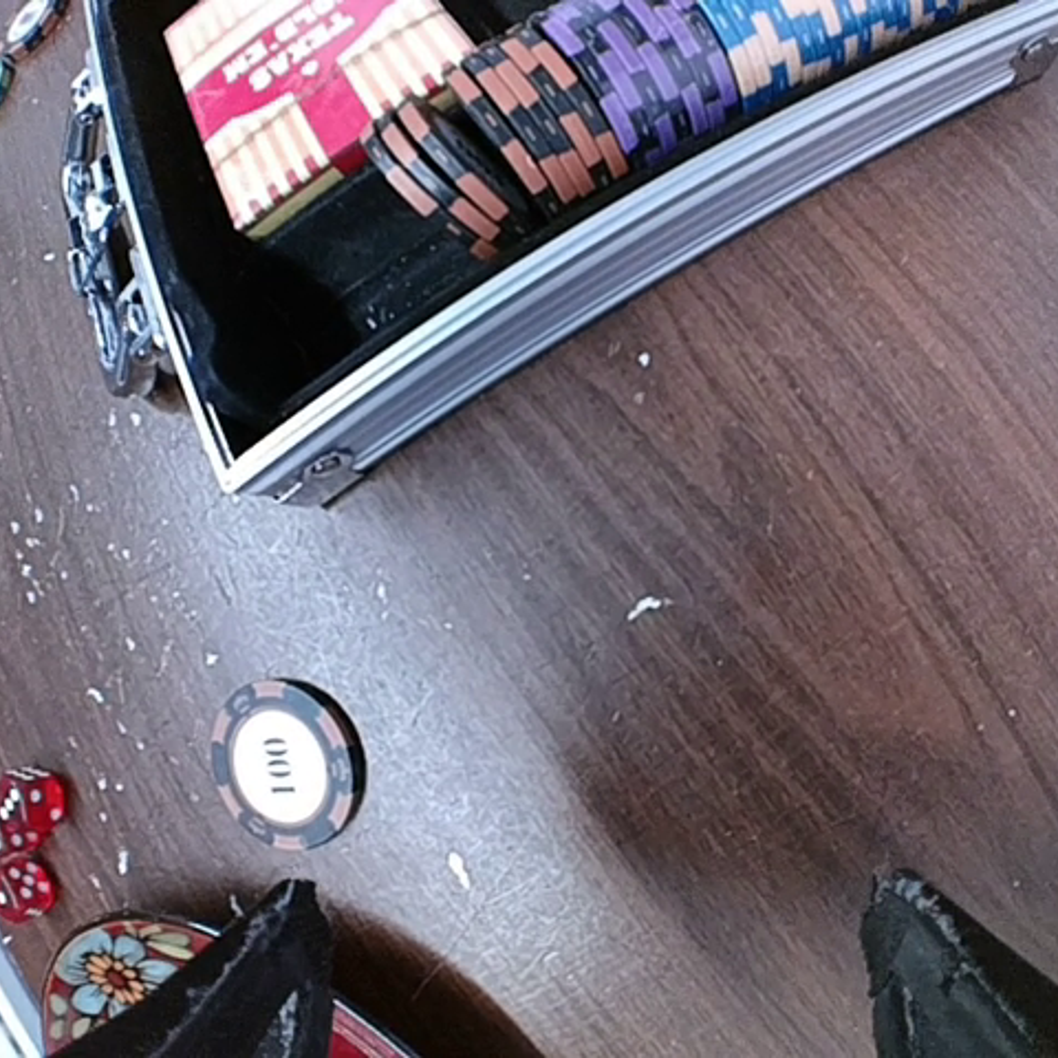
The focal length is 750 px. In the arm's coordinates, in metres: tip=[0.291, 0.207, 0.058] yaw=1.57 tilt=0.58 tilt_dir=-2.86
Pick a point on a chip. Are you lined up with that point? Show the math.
Chip: pixel (289, 761)
Where the gripper would land: (642, 834)
Error right in the image ~ -0.078 m
Error up in the image ~ 0.012 m
Image right, in the arm's axes = (cos(yaw), sin(yaw)) = (cos(1.57), sin(1.57)) = (0.001, 1.000)
Image up, in the arm's axes = (-sin(yaw), cos(yaw)) = (-1.000, 0.001)
Move = error right * image right + error up * image up = -0.078 * (0.001, 1.000) + 0.012 * (-1.000, 0.001) = (-0.012, -0.078) m
Target = tip + move = (0.291, 0.207) + (-0.012, -0.078) = (0.279, 0.129) m
Distance to move = sqrt((-0.012)**2 + (-0.078)**2) = 0.079 m
Lined up (within 0.02 m)? 0.079 >= 0.02, so no
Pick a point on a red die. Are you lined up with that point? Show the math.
Red die: pixel (18, 887)
Where the gripper would land: (642, 834)
Error right in the image ~ -0.181 m
Error up in the image ~ -0.039 m
Image right, in the arm's axes = (cos(yaw), sin(yaw)) = (cos(1.57), sin(1.57)) = (0.001, 1.000)
Image up, in the arm's axes = (-sin(yaw), cos(yaw)) = (-1.000, 0.001)
Move = error right * image right + error up * image up = -0.181 * (0.001, 1.000) + (-0.039) * (-1.000, 0.001) = (0.039, -0.181) m
Target = tip + move = (0.291, 0.207) + (0.039, -0.181) = (0.330, 0.026) m
Distance to move = sqrt(0.039**2 + (-0.181)**2) = 0.185 m
Lined up (within 0.02 m)? 0.185 >= 0.02, so no
